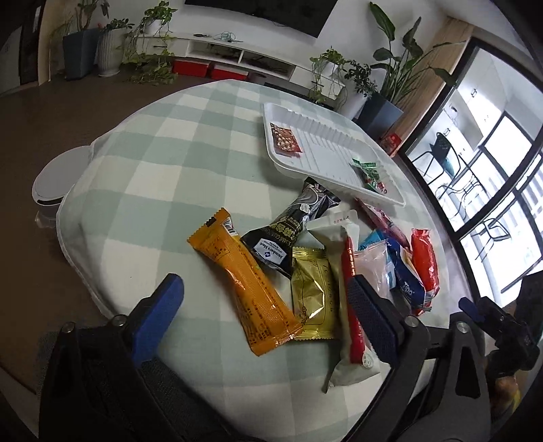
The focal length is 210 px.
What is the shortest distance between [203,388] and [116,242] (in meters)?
0.15

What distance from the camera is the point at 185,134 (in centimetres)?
29.7

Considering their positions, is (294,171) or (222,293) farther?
(294,171)

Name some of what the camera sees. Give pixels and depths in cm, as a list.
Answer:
- blue packet [409, 286]: 21.9 cm
- black packet [285, 234]: 20.9 cm

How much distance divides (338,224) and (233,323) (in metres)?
0.14

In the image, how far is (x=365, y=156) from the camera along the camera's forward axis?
1.560 ft

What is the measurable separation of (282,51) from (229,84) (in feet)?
6.67

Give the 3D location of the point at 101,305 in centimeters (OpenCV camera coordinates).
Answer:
(-15.4, 8.3, 13.9)

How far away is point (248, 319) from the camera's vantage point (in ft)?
0.54

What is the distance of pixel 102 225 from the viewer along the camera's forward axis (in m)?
0.17

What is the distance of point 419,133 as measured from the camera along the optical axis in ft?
7.14

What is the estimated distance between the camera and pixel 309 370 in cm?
15.7

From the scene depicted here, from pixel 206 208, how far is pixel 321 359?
204mm

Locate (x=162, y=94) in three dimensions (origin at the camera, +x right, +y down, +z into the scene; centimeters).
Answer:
(-88.1, -104.7, 140.1)

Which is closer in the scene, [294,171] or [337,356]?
[337,356]

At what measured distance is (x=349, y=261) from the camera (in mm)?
187

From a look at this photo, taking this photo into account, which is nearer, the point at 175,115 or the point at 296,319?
the point at 296,319

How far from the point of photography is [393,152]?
211.7 cm
